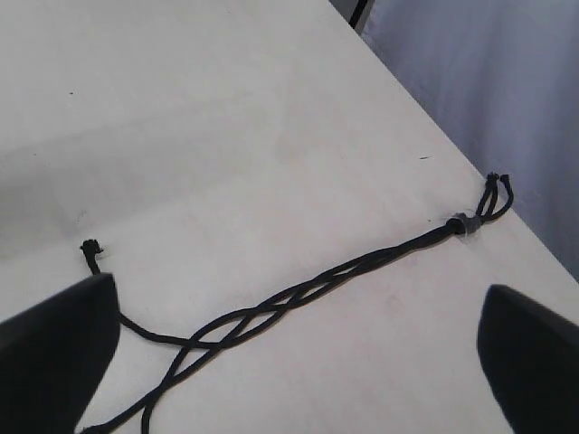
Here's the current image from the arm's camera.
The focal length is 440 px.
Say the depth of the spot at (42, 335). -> 8.7 centimetres
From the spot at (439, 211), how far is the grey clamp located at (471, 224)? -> 4.6 centimetres
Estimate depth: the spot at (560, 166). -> 87.6 centimetres
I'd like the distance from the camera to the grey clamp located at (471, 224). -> 60.9 centimetres
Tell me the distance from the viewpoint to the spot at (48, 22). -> 61.4 centimetres
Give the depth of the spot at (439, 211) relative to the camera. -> 63.0 centimetres
